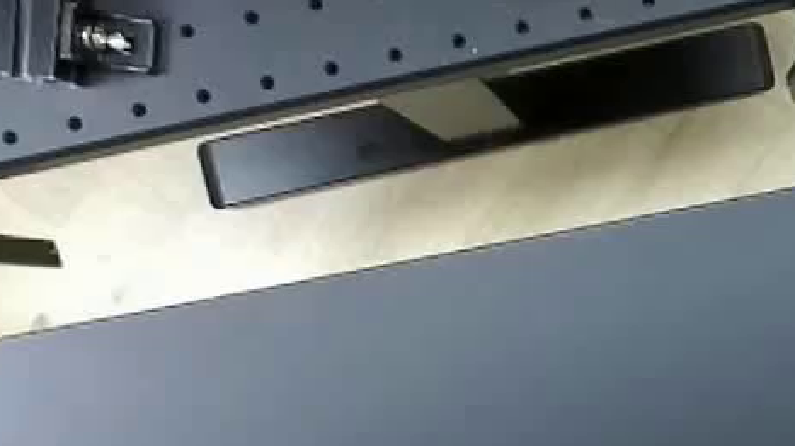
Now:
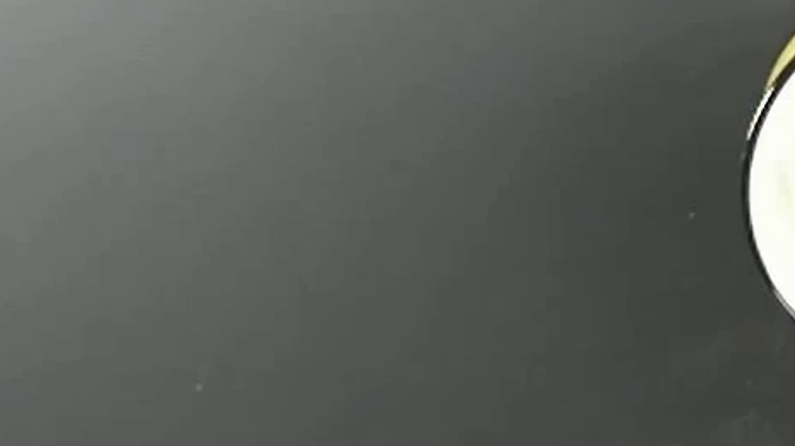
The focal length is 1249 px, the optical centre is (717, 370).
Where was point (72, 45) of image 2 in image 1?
out of view
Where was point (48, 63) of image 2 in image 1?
out of view
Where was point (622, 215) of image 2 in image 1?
out of view
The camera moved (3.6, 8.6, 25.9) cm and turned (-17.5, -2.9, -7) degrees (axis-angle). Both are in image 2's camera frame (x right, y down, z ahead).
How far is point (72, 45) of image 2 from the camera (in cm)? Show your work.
Same point in image 1: out of view, so can't triangulate
Depth by eye ≈ 38.7 cm
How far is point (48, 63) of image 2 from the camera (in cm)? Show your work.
Same point in image 1: out of view, so can't triangulate
Depth by eye ≈ 38.9 cm
